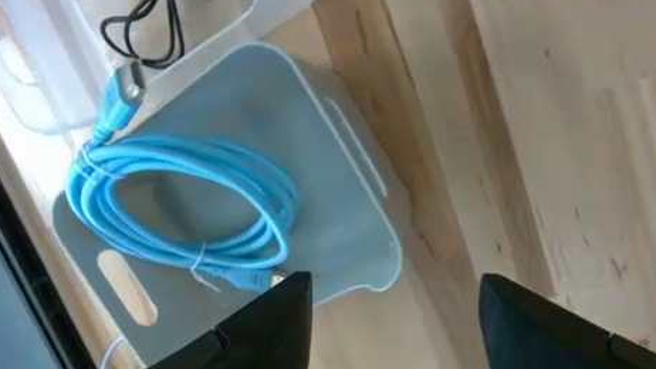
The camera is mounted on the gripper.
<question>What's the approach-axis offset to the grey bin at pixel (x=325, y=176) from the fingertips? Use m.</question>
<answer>0.20 m</answer>
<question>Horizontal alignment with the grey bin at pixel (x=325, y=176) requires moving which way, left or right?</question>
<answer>Left</answer>
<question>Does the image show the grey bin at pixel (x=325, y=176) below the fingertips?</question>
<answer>No</answer>
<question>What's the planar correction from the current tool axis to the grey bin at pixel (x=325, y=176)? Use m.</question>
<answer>Left 0.03 m, down 0.02 m</answer>
